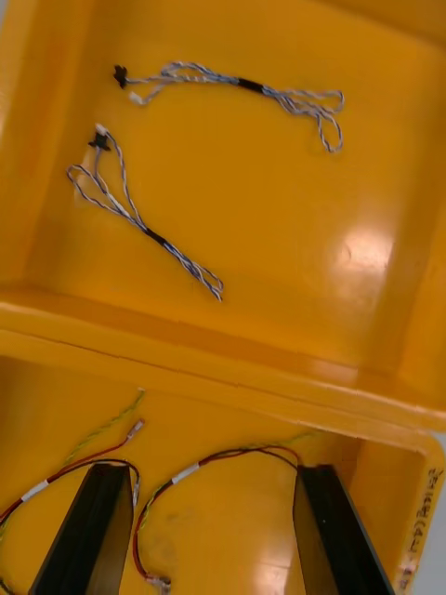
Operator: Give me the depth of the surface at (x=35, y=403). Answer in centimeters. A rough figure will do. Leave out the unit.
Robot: 27
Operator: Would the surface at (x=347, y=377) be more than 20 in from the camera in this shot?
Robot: Nope
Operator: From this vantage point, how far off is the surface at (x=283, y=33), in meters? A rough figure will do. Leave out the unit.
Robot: 0.27
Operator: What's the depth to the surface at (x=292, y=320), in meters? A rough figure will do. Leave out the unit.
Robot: 0.29
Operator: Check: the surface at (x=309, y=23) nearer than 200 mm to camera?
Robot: Nope
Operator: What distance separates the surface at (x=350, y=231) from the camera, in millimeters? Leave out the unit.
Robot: 288
